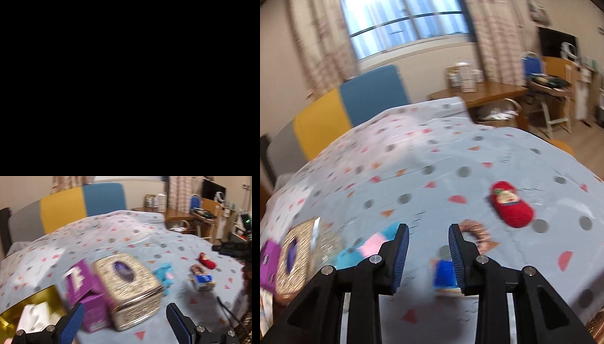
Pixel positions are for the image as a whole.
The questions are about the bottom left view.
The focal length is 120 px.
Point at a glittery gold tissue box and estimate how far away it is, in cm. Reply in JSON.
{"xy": [130, 288], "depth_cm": 23.1}
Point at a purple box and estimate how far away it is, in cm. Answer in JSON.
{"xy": [85, 290], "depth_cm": 18.6}
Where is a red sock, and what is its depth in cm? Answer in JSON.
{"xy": [206, 261], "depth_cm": 42.9}
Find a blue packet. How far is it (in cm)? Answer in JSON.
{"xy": [203, 279], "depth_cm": 34.1}
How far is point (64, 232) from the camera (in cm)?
80.9
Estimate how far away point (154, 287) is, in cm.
23.5
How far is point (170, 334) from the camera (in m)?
0.240
